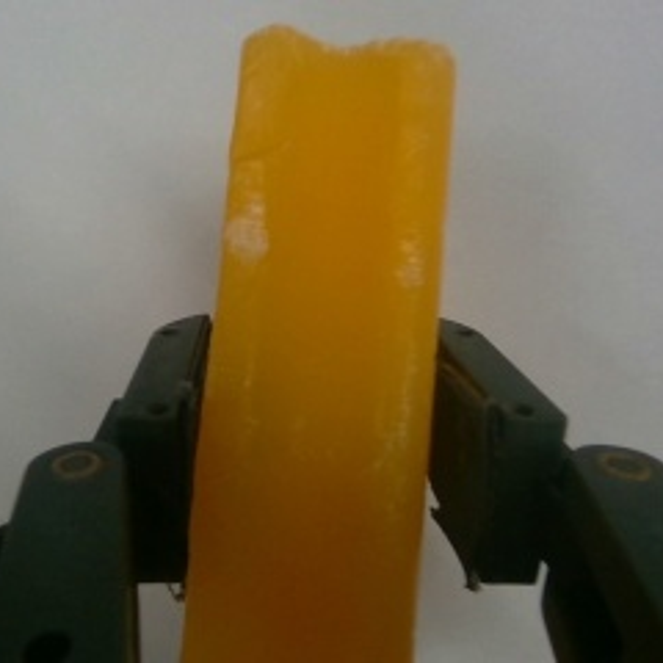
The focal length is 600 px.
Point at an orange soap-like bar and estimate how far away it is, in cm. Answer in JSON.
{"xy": [316, 399], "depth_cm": 7.9}
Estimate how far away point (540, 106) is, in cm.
14.4
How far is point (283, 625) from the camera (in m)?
0.078
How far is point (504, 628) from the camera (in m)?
0.137
